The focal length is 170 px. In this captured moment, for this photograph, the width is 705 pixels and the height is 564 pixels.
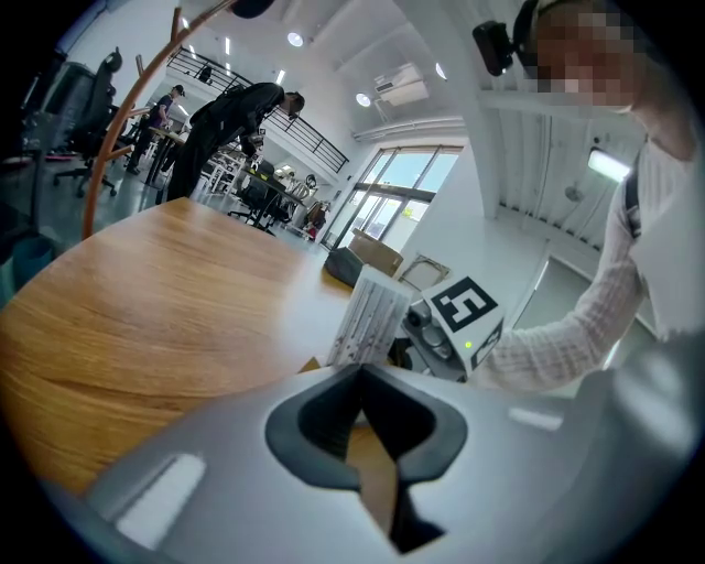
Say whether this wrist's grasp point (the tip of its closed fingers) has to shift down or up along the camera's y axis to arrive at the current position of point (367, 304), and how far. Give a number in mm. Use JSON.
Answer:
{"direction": "up", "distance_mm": 34}

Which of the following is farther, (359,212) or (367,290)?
(359,212)

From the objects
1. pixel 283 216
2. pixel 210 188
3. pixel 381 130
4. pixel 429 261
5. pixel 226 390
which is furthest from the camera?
pixel 381 130

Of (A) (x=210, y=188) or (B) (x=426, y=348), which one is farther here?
(A) (x=210, y=188)

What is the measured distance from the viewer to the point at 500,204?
221.2 cm

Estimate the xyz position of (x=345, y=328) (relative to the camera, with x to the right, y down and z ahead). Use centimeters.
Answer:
(-0.8, 3.7, 12.6)

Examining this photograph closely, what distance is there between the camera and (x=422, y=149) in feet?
13.18

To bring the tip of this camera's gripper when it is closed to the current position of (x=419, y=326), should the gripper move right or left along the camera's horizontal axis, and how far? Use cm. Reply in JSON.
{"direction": "right", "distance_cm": 6.1}

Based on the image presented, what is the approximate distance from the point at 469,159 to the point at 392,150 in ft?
10.06

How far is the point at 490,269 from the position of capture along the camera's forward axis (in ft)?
7.26

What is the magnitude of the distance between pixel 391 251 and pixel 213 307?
2.60 m

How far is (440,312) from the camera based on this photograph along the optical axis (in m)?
0.16

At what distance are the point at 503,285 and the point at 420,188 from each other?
3.06 metres

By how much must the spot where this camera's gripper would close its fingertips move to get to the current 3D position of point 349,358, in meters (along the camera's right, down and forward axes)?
(-0.013, 0.014, 0.029)

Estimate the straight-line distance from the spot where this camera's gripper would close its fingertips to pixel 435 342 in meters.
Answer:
0.09

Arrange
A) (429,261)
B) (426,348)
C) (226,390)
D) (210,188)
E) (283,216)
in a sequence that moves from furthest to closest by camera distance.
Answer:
(210,188) > (429,261) > (283,216) > (426,348) > (226,390)

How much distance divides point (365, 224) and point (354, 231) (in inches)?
61.97

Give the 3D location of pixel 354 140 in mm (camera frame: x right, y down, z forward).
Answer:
(-73, -5665, 5464)

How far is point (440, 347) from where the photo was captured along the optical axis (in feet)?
0.50

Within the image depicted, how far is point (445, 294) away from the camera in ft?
0.56

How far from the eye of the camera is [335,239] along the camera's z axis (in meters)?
5.27

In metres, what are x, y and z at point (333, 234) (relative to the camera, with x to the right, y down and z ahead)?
(-0.764, -1.608, 5.432)

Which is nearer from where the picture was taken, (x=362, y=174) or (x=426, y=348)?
(x=426, y=348)

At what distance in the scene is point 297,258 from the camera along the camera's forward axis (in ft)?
2.05

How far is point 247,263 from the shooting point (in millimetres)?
332

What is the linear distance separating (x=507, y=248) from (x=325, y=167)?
242.94 inches

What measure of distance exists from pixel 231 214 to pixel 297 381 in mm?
3427
